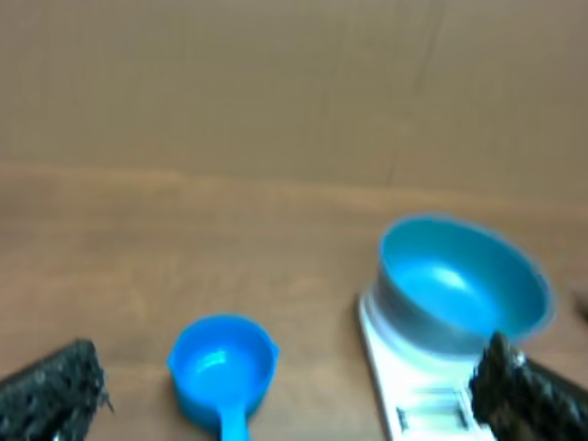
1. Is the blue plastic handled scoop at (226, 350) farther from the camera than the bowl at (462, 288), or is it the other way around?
The bowl
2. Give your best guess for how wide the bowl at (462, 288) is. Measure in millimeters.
166 millimeters
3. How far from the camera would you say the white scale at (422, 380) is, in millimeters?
378 millimeters
